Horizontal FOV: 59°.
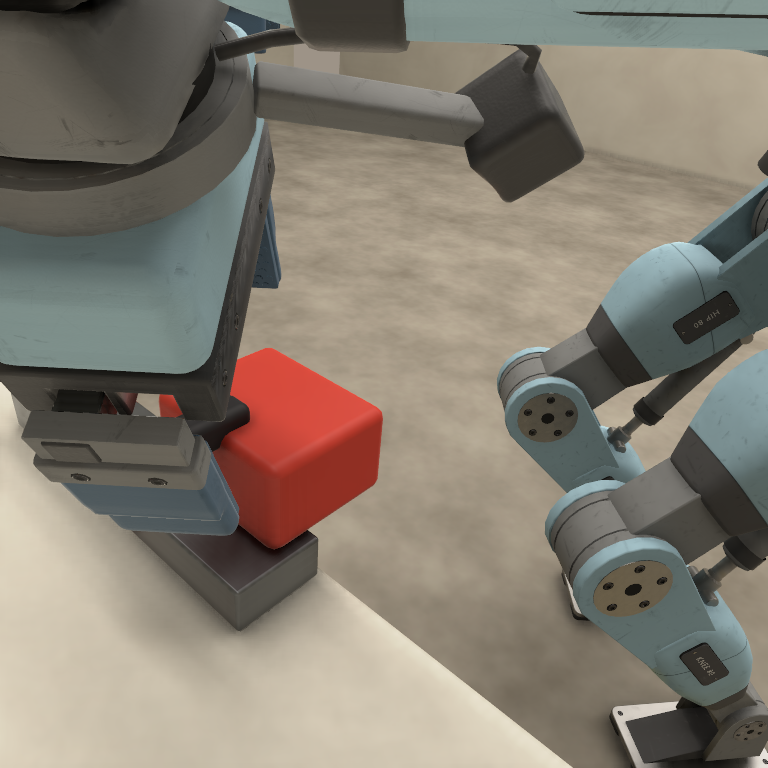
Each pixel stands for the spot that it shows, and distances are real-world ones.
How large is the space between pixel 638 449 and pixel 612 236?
5.882ft

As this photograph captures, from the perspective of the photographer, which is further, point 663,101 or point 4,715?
point 663,101

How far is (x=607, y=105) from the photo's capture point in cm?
468.3

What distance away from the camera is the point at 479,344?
2.23m

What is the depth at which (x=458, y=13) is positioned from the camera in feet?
0.29

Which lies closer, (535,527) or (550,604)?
(550,604)

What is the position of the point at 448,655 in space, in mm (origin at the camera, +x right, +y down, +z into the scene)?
(116, 487, 1210)

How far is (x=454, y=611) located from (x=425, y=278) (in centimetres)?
161.7

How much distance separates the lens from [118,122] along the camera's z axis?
11.6 cm

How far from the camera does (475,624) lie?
4.173 ft

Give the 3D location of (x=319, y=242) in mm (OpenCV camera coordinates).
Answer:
(-279, -612, 2916)

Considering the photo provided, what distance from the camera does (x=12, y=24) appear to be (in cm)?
10.2

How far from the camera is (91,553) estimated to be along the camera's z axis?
0.34 metres

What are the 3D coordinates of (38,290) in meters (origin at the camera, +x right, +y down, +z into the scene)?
(-0.068, -0.018, 0.133)

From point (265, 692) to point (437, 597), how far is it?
1088mm

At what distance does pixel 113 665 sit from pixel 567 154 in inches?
10.55

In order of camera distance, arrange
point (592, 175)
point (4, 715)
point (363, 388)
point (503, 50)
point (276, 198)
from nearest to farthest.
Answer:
point (4, 715) → point (363, 388) → point (276, 198) → point (592, 175) → point (503, 50)

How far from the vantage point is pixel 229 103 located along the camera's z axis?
5.49 inches

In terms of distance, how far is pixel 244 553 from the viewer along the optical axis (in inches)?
12.30

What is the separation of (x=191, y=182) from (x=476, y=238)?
3.08m

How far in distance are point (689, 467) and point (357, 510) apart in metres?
0.88

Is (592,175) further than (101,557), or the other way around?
(592,175)

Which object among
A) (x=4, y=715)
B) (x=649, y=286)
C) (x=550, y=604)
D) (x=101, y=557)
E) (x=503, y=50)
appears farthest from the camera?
(x=503, y=50)
